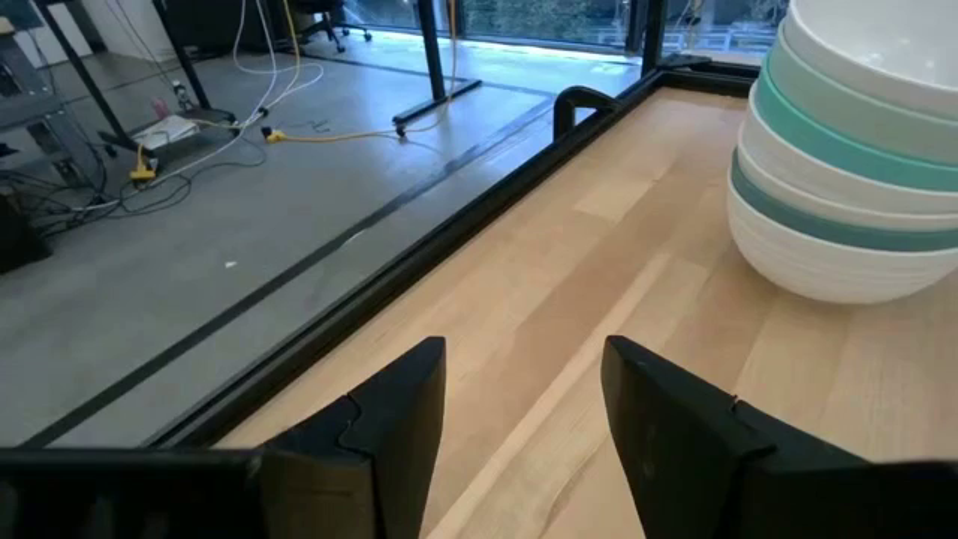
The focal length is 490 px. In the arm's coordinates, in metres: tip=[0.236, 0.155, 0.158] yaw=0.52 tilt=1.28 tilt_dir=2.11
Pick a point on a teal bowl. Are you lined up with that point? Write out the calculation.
Teal bowl: pixel (900, 171)
Where the gripper would land if lowered straight down: below the picture
Gap right in the picture ≈ 0.201 m
Gap up in the picture ≈ 0.152 m
Picture right, in the arm's axes = (cos(yaw), sin(yaw)) = (cos(0.52), sin(0.52)) = (0.868, 0.497)
Picture up, in the arm's axes = (-sin(yaw), cos(yaw)) = (-0.497, 0.868)
Move = gap right * picture right + gap up * picture up = 0.201 * (0.868, 0.497) + 0.152 * (-0.497, 0.868) = (0.099, 0.232) m
Goal = tip + move = (0.236, 0.155) + (0.099, 0.232) = (0.335, 0.387) m
Distance to move = sqrt(0.099^2 + 0.232^2) = 0.252 m
Lined up (within 0.02 m)? 0.252 >= 0.02, so no
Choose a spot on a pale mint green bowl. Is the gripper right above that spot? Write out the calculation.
Pale mint green bowl: pixel (909, 134)
Where the gripper would land if lowered straight down: below the picture
Gap right in the picture ≈ 0.196 m
Gap up in the picture ≈ 0.152 m
Picture right, in the arm's axes = (cos(yaw), sin(yaw)) = (cos(0.52), sin(0.52)) = (0.868, 0.497)
Picture up, in the arm's axes = (-sin(yaw), cos(yaw)) = (-0.497, 0.868)
Move = gap right * picture right + gap up * picture up = 0.196 * (0.868, 0.497) + 0.152 * (-0.497, 0.868) = (0.095, 0.229) m
Goal = tip + move = (0.236, 0.155) + (0.095, 0.229) = (0.331, 0.384) m
Distance to move = sqrt(0.095^2 + 0.229^2) = 0.248 m
Lined up (within 0.02 m)? 0.248 >= 0.02, so no
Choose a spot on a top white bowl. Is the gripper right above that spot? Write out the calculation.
Top white bowl: pixel (879, 44)
Where the gripper would land if lowered straight down: below the picture
Gap right in the picture ≈ 0.234 m
Gap up in the picture ≈ 0.243 m
Picture right, in the arm's axes = (cos(yaw), sin(yaw)) = (cos(0.52), sin(0.52)) = (0.868, 0.497)
Picture up, in the arm's axes = (-sin(yaw), cos(yaw)) = (-0.497, 0.868)
Move = gap right * picture right + gap up * picture up = 0.234 * (0.868, 0.497) + 0.243 * (-0.497, 0.868) = (0.082, 0.327) m
Goal = tip + move = (0.236, 0.155) + (0.082, 0.327) = (0.318, 0.482) m
Distance to move = sqrt(0.082^2 + 0.327^2) = 0.337 m
Lined up (within 0.02 m)? 0.337 >= 0.02, so no
